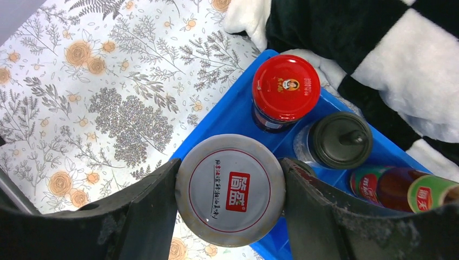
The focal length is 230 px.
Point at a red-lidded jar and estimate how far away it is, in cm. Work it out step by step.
Position in the image: (286, 85)
Edge pixels: (252, 93), (319, 94)
Size in pixels = √((319 - 252)² + (94 - 93)²) = 67 px
Physical size ≈ 6.4 cm
Depth = focal length · physical size / size in pixels = 230 · 6.4 / 67 = 22.0 cm
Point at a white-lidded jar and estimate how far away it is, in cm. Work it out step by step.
Position in the image: (230, 182)
Edge pixels: (175, 190), (284, 190)
Size in pixels = 284 - 175 = 109 px
Physical size ≈ 5.9 cm
Depth = focal length · physical size / size in pixels = 230 · 5.9 / 109 = 12.4 cm
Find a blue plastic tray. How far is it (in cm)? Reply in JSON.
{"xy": [218, 116], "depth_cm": 28.8}
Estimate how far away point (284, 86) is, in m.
0.225
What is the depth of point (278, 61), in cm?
22.9
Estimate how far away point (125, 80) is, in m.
0.388
